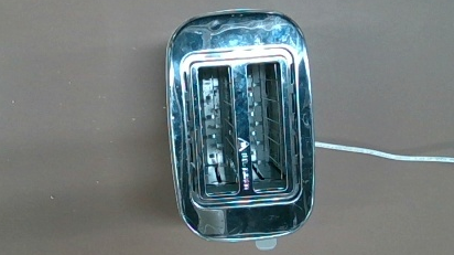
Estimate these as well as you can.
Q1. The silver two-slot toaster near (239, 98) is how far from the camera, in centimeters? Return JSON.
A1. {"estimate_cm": 45.2}

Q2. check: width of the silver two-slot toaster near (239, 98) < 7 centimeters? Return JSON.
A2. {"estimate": false}

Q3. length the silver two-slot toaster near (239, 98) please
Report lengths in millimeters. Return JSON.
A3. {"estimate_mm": 245}

